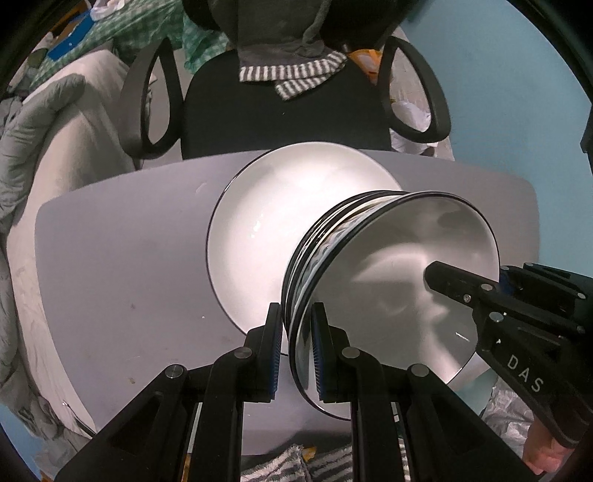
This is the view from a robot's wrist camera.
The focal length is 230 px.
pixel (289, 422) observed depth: 206 mm
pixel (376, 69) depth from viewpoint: 539 mm
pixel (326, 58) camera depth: 369 mm
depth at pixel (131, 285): 174 mm
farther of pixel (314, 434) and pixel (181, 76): pixel (181, 76)
